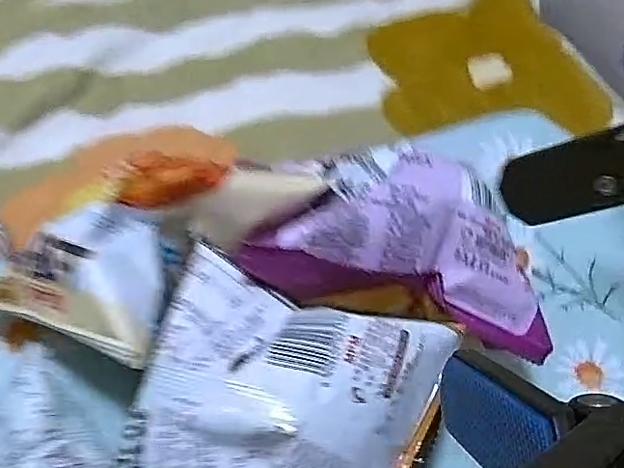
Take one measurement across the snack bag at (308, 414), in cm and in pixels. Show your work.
True size ≈ 9.0 cm
Edges: (154, 351), (401, 452)
Apparent size = √((401 − 154)² + (452 − 351)²) = 267 px
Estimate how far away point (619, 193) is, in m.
0.135
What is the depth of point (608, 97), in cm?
69.5
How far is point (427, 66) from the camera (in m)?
0.748
